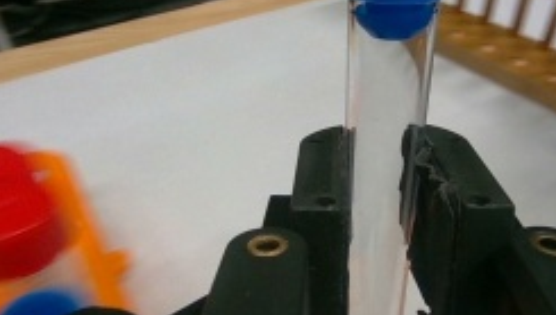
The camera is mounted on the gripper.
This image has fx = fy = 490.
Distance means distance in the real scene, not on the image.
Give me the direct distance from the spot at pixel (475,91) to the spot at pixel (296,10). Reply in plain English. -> My estimate is 0.205 m.
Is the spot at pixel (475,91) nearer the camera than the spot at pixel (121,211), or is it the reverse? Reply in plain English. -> the spot at pixel (121,211)
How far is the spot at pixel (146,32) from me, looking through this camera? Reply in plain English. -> Around 0.495 m.
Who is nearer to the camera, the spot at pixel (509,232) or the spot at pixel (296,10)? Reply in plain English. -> The spot at pixel (509,232) sits closer.
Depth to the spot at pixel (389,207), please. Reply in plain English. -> Estimated at 0.080 m.
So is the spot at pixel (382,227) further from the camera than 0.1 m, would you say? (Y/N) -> N
